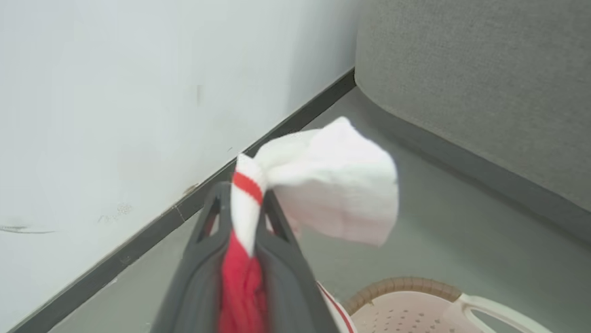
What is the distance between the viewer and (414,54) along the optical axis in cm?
38.7

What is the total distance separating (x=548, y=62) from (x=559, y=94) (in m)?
0.029

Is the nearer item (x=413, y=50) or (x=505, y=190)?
(x=413, y=50)

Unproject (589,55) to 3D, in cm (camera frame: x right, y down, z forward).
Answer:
(23.1, -8.8, 28.3)

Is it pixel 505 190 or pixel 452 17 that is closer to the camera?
pixel 452 17

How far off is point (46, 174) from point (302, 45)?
364 millimetres

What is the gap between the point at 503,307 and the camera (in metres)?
0.256

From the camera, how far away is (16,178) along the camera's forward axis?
11.02 inches

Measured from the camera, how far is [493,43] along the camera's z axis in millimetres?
326

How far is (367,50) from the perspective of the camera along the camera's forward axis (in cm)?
44.4

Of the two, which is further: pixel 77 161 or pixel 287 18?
pixel 287 18

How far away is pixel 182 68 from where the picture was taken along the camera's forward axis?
1.163 ft

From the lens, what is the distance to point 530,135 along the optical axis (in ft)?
1.138

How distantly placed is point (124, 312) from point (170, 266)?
85mm

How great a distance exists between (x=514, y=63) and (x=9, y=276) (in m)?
0.566

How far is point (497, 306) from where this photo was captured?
257 mm

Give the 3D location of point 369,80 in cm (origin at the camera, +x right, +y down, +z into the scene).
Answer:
(9.9, -11.7, 46.7)
